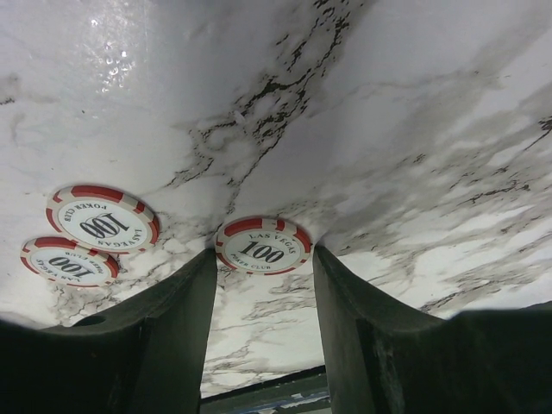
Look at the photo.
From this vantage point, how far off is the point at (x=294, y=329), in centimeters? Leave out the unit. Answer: 22.2
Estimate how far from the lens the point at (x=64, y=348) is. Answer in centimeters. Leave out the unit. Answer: 4.4
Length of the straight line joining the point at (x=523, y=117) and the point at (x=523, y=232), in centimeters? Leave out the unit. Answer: 6.5
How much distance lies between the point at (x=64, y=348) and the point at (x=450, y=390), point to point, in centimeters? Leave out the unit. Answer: 4.8
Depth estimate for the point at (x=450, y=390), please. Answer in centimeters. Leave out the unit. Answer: 3.7
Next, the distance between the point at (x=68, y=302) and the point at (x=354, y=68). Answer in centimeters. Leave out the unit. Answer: 19.3
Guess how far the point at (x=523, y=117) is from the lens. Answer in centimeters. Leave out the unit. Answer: 9.5
